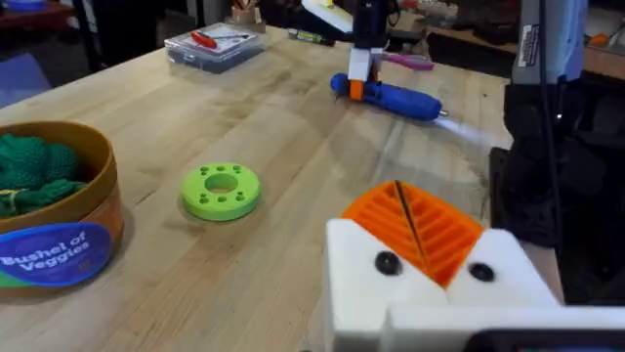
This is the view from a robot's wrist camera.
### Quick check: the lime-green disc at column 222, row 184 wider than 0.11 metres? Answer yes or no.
No

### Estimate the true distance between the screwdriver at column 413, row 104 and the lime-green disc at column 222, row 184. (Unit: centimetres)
Straight line: 36.6 centimetres.

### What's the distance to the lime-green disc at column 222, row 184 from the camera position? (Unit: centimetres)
Estimated at 42.6 centimetres.

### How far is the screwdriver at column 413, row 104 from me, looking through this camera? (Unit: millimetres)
It's 613 millimetres away.

